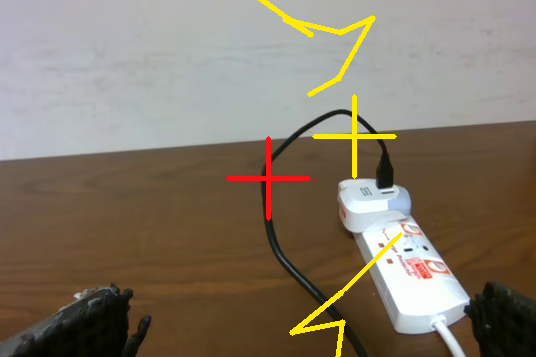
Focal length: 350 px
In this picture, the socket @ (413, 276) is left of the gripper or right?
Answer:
right
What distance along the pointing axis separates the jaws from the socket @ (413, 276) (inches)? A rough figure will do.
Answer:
7 inches
